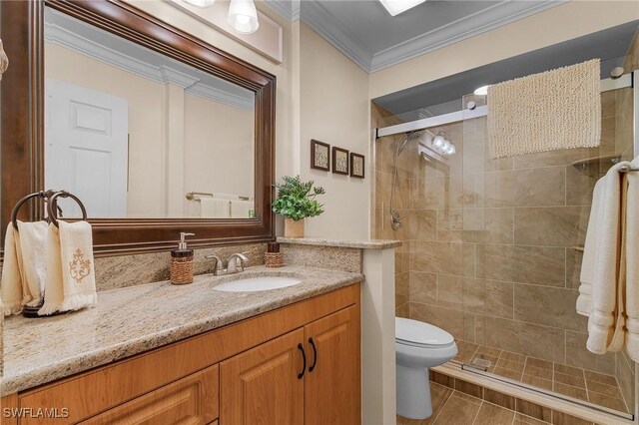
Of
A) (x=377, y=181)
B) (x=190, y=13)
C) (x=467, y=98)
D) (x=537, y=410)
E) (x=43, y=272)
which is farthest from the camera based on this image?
(x=377, y=181)

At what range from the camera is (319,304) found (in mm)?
1121

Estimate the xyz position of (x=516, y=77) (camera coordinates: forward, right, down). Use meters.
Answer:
(2.19, 1.50, -1.03)

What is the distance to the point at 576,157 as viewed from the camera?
207 centimetres

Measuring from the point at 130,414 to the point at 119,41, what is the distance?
134 cm

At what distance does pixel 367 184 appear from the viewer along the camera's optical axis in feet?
8.34

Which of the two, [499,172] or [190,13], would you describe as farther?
[499,172]

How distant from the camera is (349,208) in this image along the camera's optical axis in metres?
2.32

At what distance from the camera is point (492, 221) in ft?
7.91

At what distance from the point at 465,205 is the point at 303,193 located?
1.61 metres

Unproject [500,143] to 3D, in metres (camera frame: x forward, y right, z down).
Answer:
(2.00, 1.26, -0.48)

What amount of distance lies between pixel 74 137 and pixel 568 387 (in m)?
2.97

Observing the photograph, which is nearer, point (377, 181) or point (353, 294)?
point (353, 294)

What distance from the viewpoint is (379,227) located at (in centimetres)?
264

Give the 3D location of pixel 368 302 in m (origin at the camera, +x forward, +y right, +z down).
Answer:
(1.35, 0.23, 0.42)

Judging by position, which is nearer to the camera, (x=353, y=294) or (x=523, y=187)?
(x=353, y=294)

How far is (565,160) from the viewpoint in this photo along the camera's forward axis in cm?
214

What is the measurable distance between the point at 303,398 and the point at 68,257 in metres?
0.87

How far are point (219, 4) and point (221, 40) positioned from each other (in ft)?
0.58

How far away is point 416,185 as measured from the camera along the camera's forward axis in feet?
9.43

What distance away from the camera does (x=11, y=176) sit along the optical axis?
2.98ft

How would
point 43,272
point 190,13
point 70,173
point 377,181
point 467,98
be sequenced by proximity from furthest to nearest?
point 377,181, point 467,98, point 190,13, point 70,173, point 43,272

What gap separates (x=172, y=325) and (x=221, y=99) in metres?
1.23
